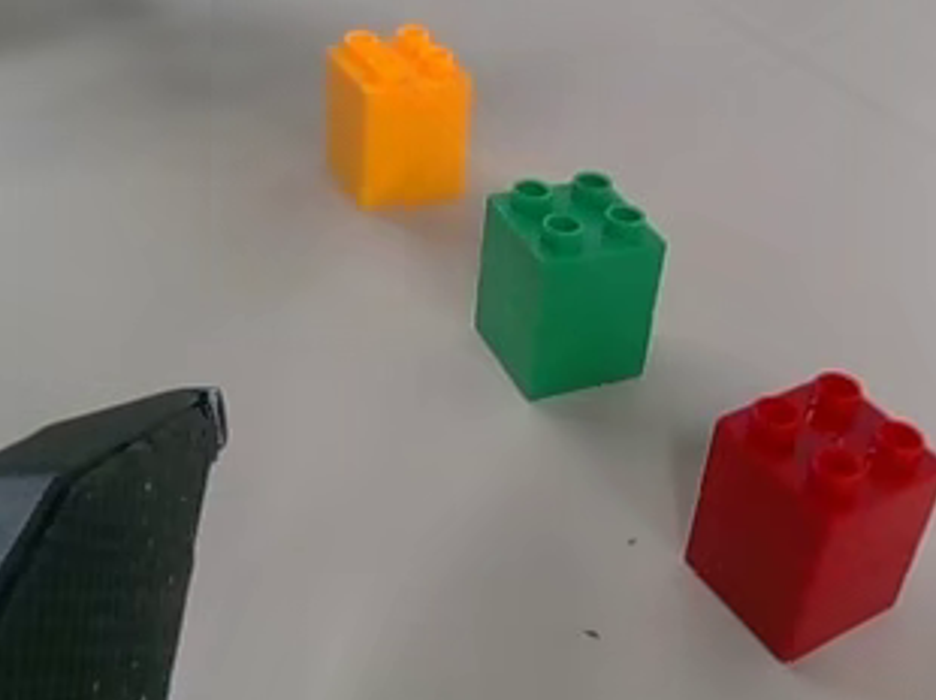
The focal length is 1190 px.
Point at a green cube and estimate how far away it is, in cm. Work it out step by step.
Location: (575, 257)
Edge pixels: (572, 182), (572, 390)
Size in pixels = 390 - 182 = 208 px
Physical size ≈ 5.0 cm
Distance = focal length * physical size / size in pixels = 1190 * 5.0 / 208 = 28.6 cm
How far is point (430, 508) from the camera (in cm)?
25.3
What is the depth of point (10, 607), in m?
0.065
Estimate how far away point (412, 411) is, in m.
0.280
